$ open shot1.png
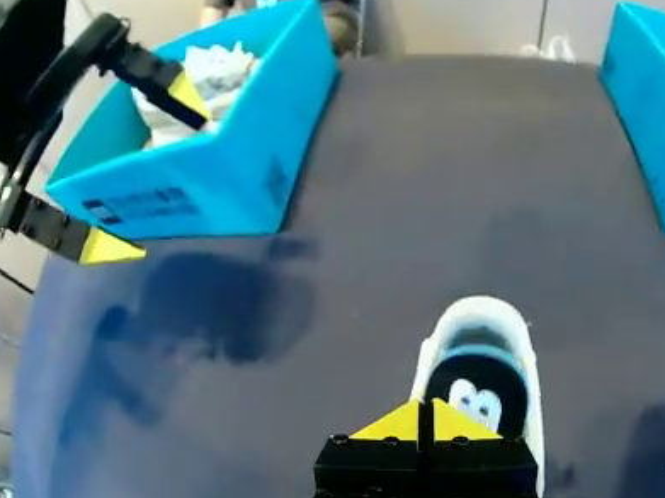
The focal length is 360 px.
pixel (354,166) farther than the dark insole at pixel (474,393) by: 0.236 metres
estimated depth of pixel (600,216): 0.280 metres
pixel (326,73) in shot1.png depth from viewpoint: 0.473 metres
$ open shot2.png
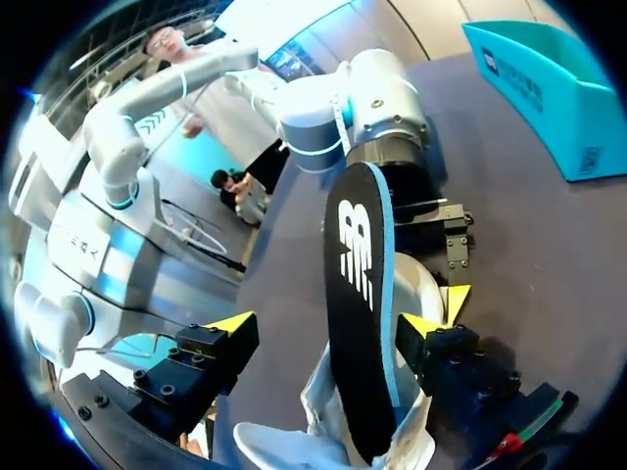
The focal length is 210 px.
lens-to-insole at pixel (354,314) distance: 0.115 metres
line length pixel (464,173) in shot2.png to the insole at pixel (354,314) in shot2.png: 0.244 metres
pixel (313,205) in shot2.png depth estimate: 0.420 metres
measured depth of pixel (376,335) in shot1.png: 0.296 metres
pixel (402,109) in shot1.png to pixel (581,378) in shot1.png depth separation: 0.210 metres
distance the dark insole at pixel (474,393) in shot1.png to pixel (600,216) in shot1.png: 0.249 metres
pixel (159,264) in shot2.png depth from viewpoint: 0.512 metres
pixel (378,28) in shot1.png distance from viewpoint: 1.392 metres
